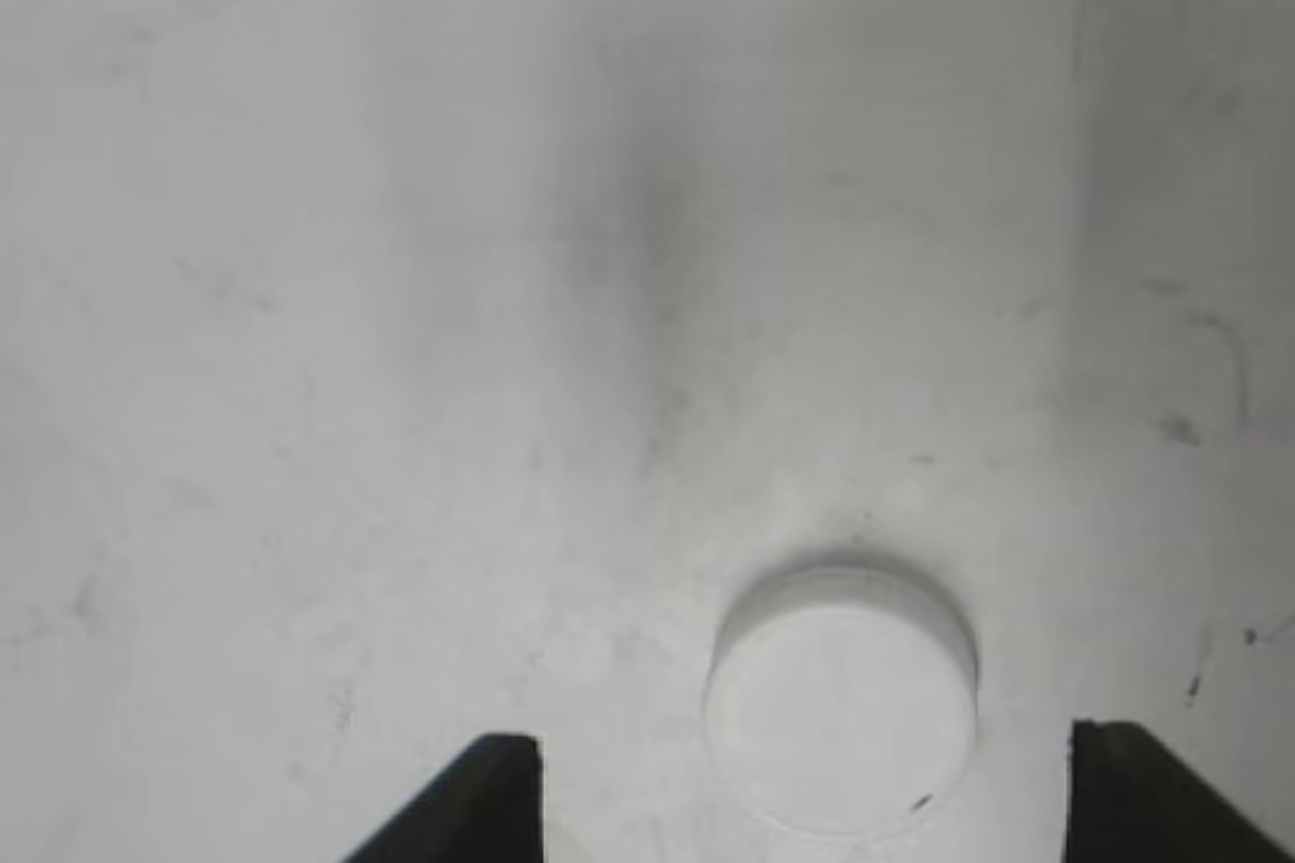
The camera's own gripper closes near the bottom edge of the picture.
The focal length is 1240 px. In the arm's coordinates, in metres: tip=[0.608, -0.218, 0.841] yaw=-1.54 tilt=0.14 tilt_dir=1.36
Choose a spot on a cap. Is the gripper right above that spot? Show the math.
Cap: pixel (841, 699)
Going straight down, the gripper lands at: (850, 606)
Offset right in the image ≈ 0.000 m
Offset up in the image ≈ -0.013 m
Image right, in the arm's axes = (cos(yaw), sin(yaw)) = (cos(-1.54), sin(-1.54)) = (0.031, -1.000)
Image up, in the arm's axes = (-sin(yaw), cos(yaw)) = (1.000, 0.031)
Move = offset right * image right + offset up * image up = 0.000 * (0.031, -1.000) + (-0.013) * (1.000, 0.031) = (-0.013, 0.000) m
New position = tip + move = (0.608, -0.218) + (-0.013, 0.000) = (0.595, -0.218) m
Length of the move = sqrt((-0.013)^2 + 0.000^2) = 0.013 m
Lined up (within 0.02 m)? 0.013 < 0.02, so yes
